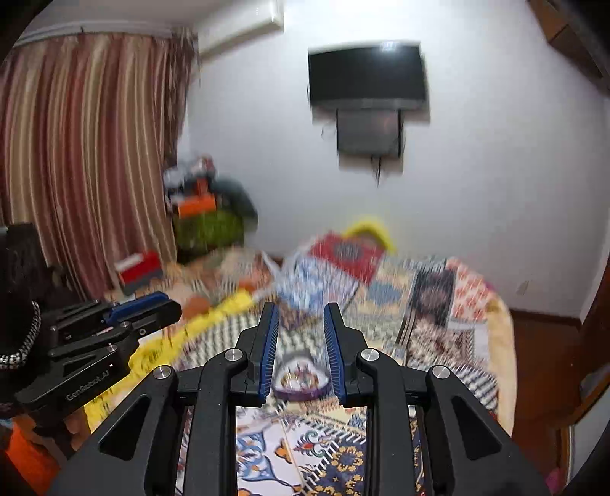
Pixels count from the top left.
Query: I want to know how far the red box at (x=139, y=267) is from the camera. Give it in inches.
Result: 43.0 inches.
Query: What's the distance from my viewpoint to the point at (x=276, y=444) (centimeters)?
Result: The depth is 23.8 centimeters.
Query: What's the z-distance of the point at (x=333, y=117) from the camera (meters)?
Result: Depth: 1.318 meters.
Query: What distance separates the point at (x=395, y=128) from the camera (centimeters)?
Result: About 111.1 centimeters from the camera.
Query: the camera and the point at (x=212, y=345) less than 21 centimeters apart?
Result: No.
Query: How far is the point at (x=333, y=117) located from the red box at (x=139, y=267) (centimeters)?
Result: Approximately 146.8 centimeters.
